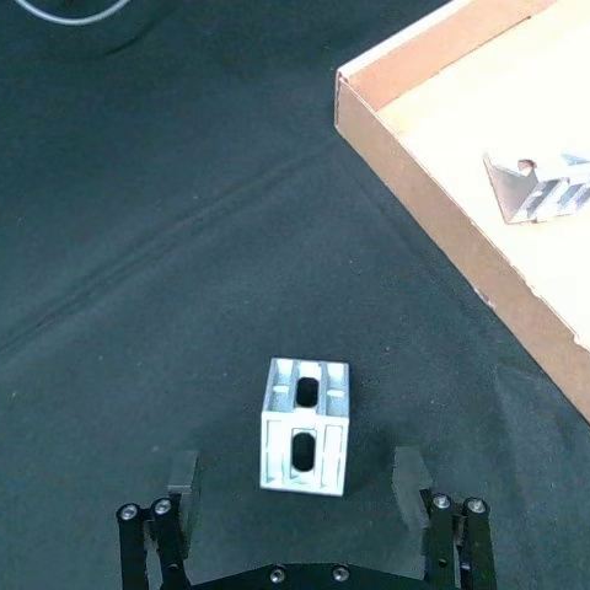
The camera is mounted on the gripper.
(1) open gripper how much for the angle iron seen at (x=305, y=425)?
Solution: 3.4 centimetres
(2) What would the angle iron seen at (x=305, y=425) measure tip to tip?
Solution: 5.5 centimetres
